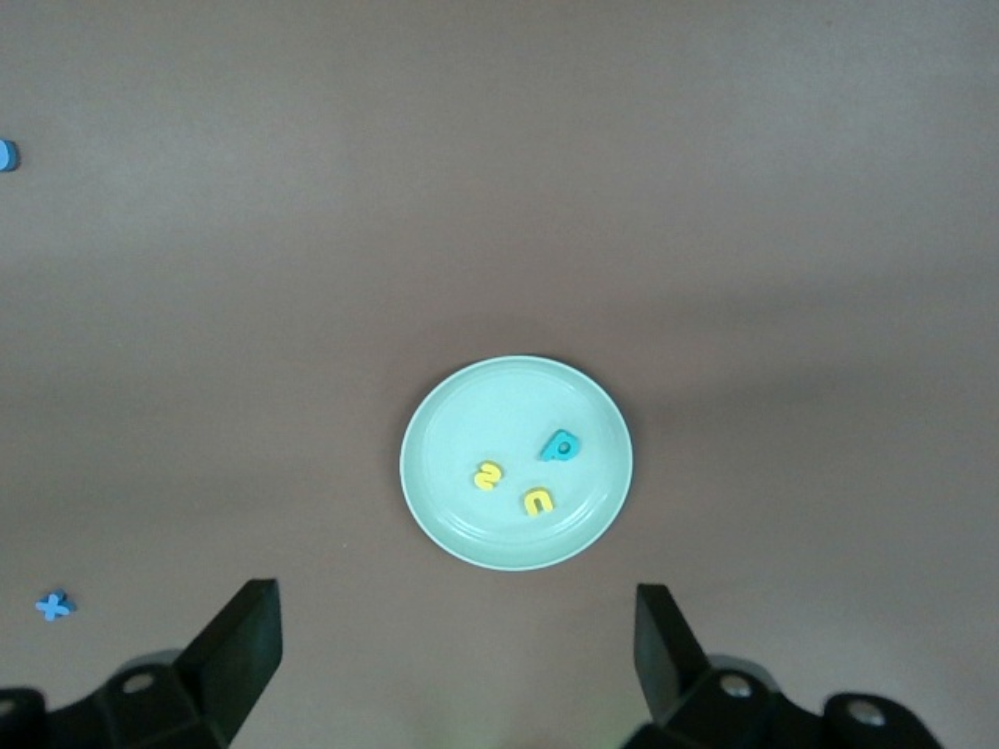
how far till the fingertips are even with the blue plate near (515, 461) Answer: 36.8 centimeters
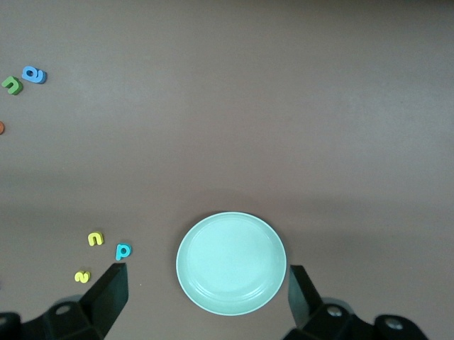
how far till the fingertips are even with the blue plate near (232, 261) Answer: 33.4 centimeters
